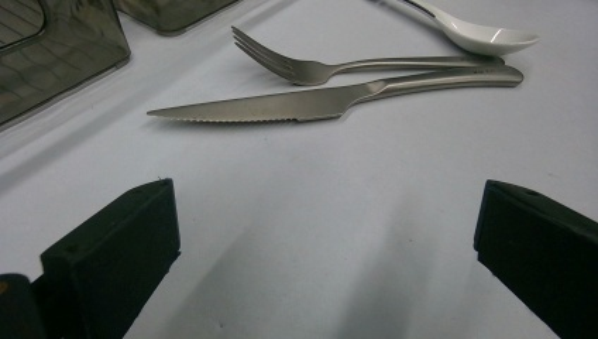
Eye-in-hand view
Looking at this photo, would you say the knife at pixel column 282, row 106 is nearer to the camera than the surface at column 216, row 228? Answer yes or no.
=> no
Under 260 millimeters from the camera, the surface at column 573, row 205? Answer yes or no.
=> yes
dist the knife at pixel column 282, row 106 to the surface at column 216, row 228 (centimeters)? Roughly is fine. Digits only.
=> 7
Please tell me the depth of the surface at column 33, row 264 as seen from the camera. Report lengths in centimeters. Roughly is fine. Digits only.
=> 11
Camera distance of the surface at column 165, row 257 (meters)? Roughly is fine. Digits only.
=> 0.08
